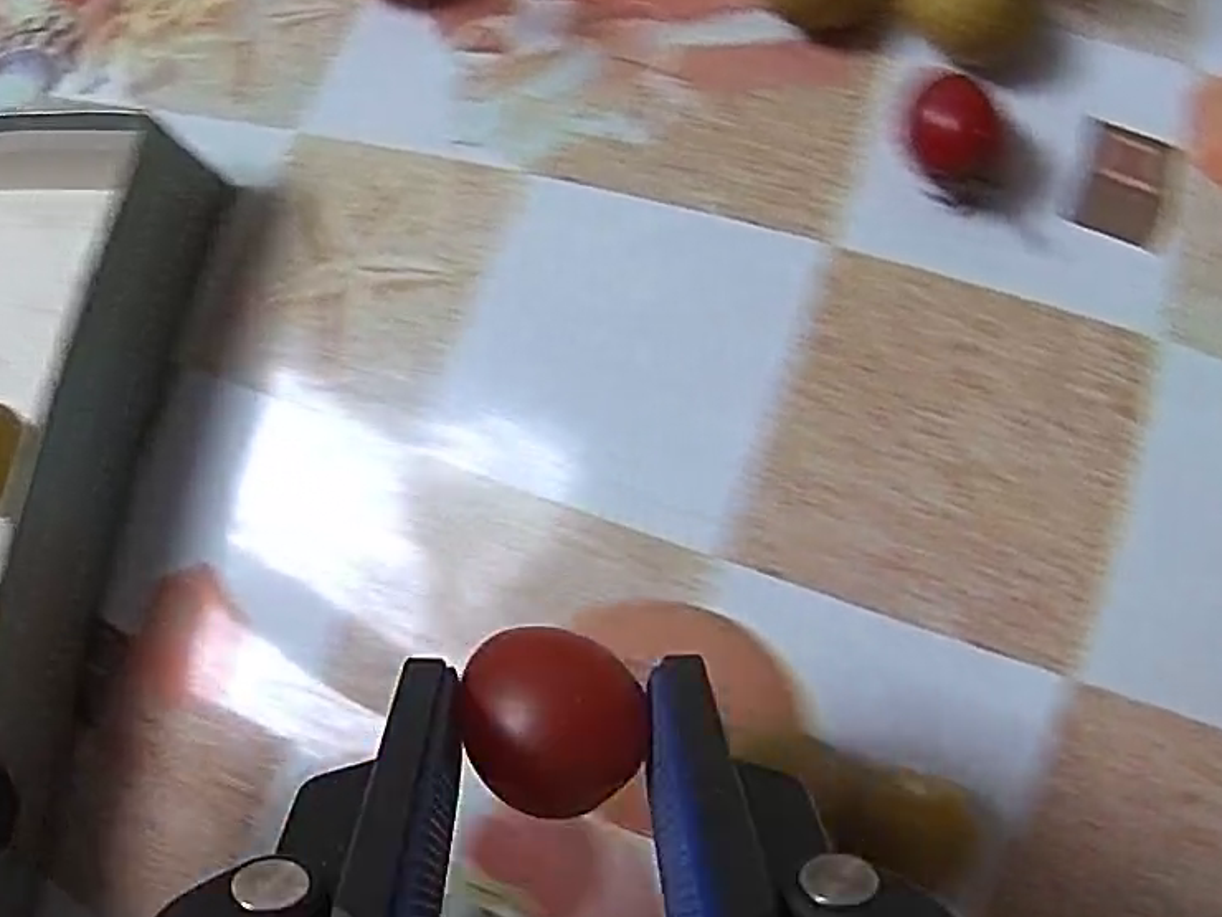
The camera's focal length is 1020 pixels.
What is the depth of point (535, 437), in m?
0.195
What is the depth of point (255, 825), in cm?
19.2
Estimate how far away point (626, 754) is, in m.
0.116
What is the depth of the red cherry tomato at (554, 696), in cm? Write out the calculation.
Actual size ≈ 2.3 cm
Edges: (554, 628), (554, 817)
Apparent size = 817 - 628 = 189 px
Depth = focal length × actual size / apparent size = 1020 × 2.3 / 189 = 12.4 cm
